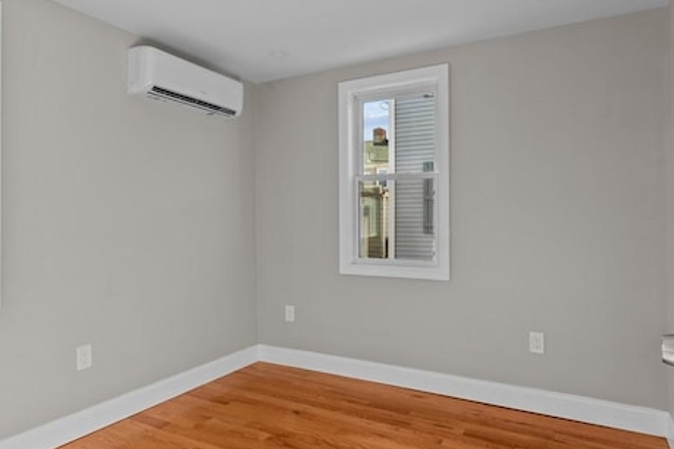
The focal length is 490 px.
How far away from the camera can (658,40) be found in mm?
2676

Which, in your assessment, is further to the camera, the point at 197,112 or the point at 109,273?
the point at 197,112

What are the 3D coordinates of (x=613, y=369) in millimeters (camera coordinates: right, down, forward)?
(1576, 829, 2764)

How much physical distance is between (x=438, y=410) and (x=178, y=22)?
2.80 metres

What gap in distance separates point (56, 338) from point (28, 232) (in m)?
0.58

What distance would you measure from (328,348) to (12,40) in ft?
9.01

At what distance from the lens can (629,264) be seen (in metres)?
2.73

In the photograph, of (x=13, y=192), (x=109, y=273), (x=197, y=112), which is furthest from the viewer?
(x=197, y=112)

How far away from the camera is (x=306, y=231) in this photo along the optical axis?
3.84m

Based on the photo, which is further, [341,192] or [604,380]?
[341,192]

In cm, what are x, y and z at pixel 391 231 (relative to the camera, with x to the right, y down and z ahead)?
(40, 5, 361)

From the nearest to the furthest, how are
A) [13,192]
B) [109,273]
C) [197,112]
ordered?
[13,192] < [109,273] < [197,112]

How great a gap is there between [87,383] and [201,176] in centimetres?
155

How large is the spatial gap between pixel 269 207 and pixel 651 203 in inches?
104

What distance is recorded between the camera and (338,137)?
12.1ft

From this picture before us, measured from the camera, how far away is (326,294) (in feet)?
12.3

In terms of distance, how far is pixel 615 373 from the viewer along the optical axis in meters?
2.75

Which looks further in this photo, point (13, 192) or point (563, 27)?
point (563, 27)

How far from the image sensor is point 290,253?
3911 mm

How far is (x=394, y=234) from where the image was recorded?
3602 millimetres

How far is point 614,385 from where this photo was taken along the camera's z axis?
276 cm

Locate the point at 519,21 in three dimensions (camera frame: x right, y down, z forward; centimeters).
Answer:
(106, -118, 287)

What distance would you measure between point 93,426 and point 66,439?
160 mm
